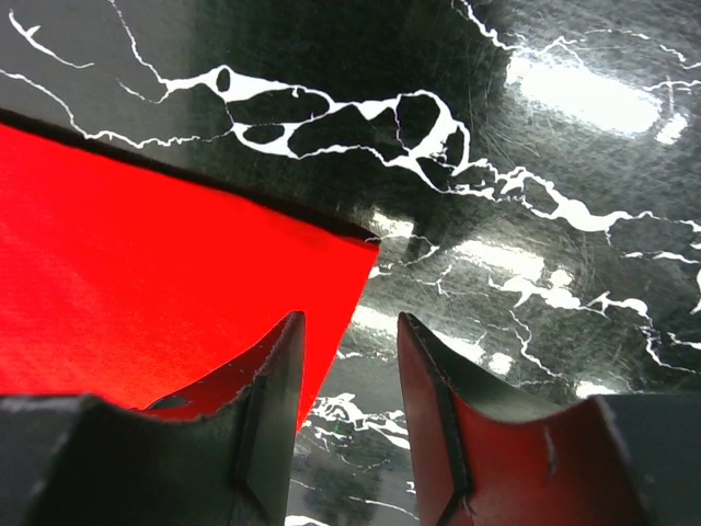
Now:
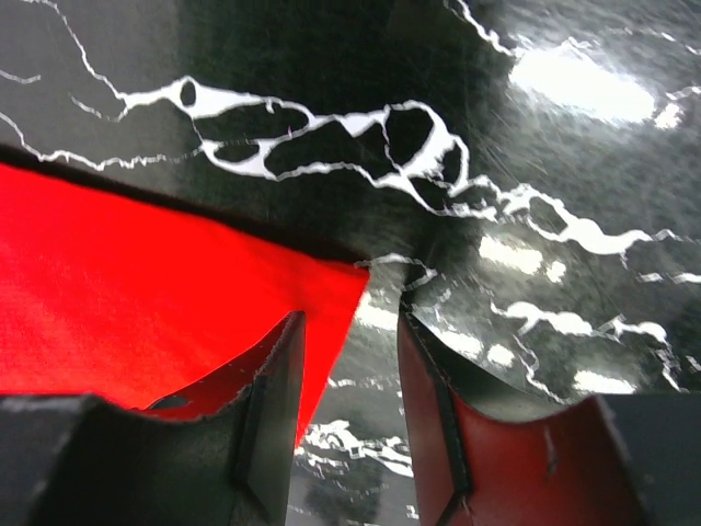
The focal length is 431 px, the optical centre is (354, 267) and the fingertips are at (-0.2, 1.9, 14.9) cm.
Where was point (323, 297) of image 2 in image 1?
[335, 271]
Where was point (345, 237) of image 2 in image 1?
[358, 214]
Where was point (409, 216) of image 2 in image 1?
[415, 194]
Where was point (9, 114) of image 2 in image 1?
[62, 96]
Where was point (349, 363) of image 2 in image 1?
[357, 335]
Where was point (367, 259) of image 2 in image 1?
[377, 235]
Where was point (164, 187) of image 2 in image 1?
[196, 165]
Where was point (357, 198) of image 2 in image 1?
[370, 177]
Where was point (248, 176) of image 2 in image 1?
[272, 155]
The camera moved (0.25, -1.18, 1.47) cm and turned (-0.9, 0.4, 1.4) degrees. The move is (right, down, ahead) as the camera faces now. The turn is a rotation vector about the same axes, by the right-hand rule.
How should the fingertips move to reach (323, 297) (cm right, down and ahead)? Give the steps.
Match in image 1: (335, 271)
Lens distortion: small
With the camera's turn undone = (335, 271) rotated by (0.9, -0.4, -1.4) degrees = (332, 265)
Shift in y = 265 − 297 = -32 px
Pixels from centre = 265 − 267 = -2 px
Depth = (focal length × move down − pixels from centre × move ahead) / shift = (431 × (-1.18) − (-2) × 1.47) / (-32) = (-508.58 − (-2.94)) / (-32) = -505.64 / (-32) = 15.8 cm
Right of the camera = (x − centre x) × depth / focal length = (323 − 354) × 15.8 / 431 = -1.1 cm
Down from the camera = (y − centre y) × depth / focal length = (297 − 267) × 15.8 / 431 = 1.1 cm
Offset = (right, down, depth) − fingertips = (-1.1, 1.1, 15.8) − (-0.2, 1.9, 14.9) = (-0.9, -0.8, 0.9) cm
Is that point where the fingertips would close? maybe
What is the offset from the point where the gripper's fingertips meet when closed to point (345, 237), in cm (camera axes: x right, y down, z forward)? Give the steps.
Match in image 1: (358, 214)
Lens distortion: small
With the camera's turn undone = (358, 214) rotated by (0.9, -0.4, -1.4) degrees = (354, 207)
Shift in y = 207 − 237 = -30 px
Pixels from centre = 207 − 267 = -60 px
Depth = (focal length × move down − pixels from centre × move ahead) / shift = (431 × (-1.18) − (-60) × 1.47) / (-30) = (-508.58 − (-88.2)) / (-30) = -420.38 / (-30) = 14.0 cm
Right of the camera = (x − centre x) × depth / focal length = (345 − 354) × 14.0 / 431 = -0.3 cm
Down from the camera = (y − centre y) × depth / focal length = (237 − 267) × 14.0 / 431 = -1.0 cm
Offset = (right, down, depth) − fingertips = (-0.3, -1.0, 14.0) − (-0.2, 1.9, 14.9) = (-0.1, -2.9, -0.9) cm
Is that point where the fingertips would close? no
